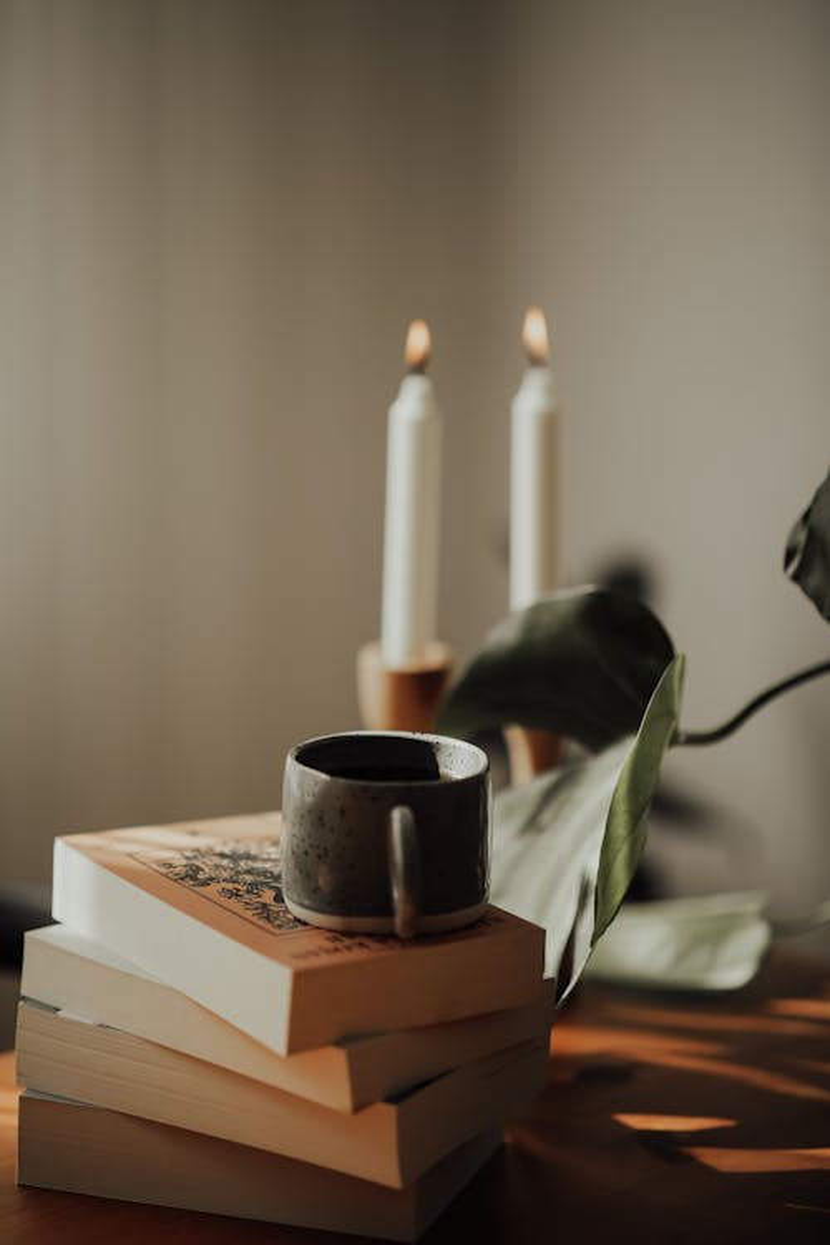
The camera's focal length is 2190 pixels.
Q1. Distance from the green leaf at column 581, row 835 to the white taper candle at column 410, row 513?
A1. 24.2 centimetres

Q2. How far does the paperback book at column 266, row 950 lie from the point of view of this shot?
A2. 81.4 centimetres

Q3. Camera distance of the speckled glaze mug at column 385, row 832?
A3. 82.7 centimetres

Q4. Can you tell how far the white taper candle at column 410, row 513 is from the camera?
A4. 115.8 centimetres

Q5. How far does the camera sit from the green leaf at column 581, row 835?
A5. 98.8 centimetres

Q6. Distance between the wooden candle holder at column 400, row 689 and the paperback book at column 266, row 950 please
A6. 35.0 centimetres

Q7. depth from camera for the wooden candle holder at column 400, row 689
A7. 114.9 centimetres

